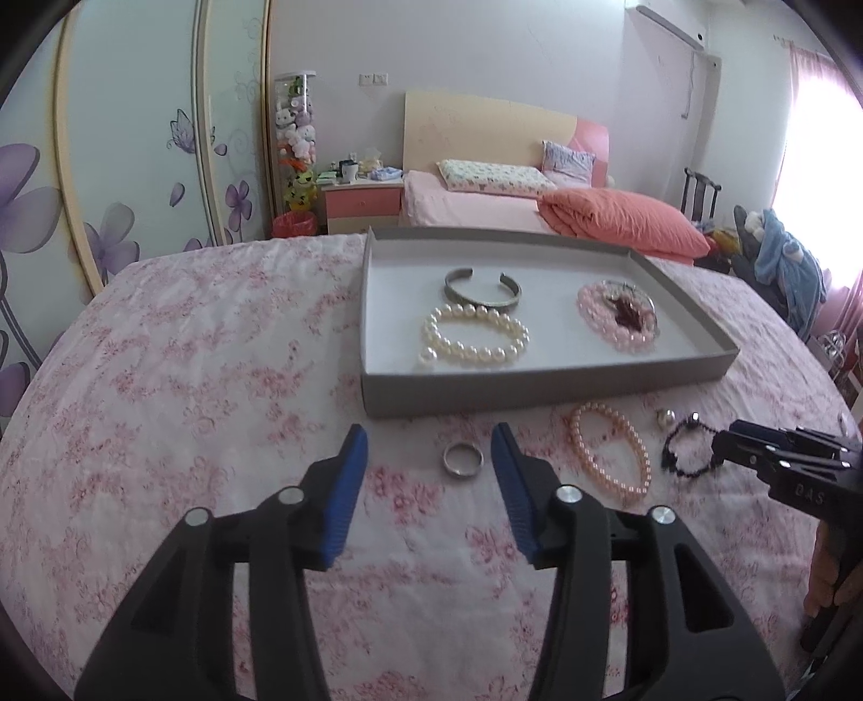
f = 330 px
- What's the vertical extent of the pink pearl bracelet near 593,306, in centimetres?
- Approximately 1.8 cm.
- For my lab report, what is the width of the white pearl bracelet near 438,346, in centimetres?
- Approximately 7.8 cm.
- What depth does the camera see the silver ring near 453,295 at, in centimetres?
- Approximately 27.0 cm.
